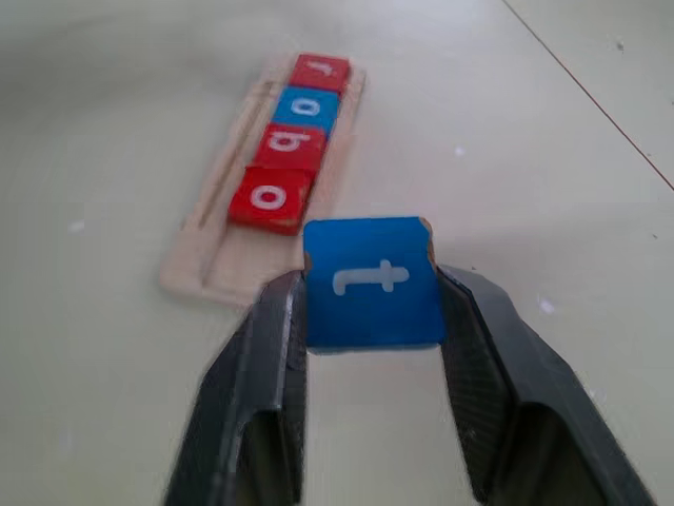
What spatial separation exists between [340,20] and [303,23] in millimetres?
26

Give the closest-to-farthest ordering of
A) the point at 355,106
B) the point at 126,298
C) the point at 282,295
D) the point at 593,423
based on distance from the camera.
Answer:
the point at 593,423 < the point at 282,295 < the point at 126,298 < the point at 355,106

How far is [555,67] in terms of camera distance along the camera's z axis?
0.267 metres

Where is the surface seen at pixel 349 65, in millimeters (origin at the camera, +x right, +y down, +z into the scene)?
(10, -115, 256)

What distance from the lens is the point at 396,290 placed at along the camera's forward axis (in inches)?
3.80

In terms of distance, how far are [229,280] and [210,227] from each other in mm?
30

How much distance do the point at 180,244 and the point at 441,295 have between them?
0.128m

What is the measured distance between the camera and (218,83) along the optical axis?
0.797 ft

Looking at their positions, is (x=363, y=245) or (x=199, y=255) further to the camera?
(x=199, y=255)

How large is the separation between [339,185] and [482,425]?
0.156 m

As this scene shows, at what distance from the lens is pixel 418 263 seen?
0.100 m

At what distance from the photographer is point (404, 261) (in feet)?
0.328

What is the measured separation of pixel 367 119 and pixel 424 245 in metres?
0.153

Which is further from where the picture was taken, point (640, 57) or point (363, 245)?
point (640, 57)

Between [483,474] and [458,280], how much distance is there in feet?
0.121

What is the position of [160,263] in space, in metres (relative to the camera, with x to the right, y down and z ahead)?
(-0.073, 0.005, 0.176)

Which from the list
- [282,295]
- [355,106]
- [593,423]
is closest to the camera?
[593,423]

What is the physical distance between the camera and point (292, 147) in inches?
8.33

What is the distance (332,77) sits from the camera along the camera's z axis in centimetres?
24.6

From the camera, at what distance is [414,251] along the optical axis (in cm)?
10.1

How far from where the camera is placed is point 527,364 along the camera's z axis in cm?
6.2

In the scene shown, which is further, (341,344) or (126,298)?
(126,298)

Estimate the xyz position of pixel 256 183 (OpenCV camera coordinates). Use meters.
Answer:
(-0.036, -0.032, 0.198)
